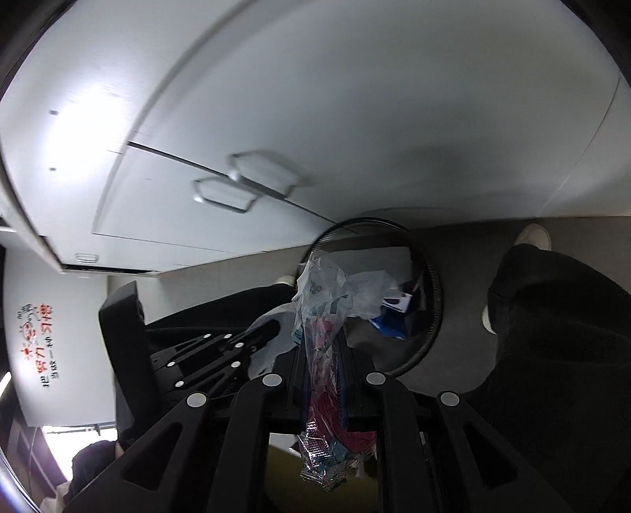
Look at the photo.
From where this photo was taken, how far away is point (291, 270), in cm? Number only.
75.8
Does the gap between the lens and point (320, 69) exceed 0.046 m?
Yes
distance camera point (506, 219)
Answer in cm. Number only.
40.2
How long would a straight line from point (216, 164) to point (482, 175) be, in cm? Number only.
30.0
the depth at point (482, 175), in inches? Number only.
8.8
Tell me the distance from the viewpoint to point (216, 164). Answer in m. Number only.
0.212
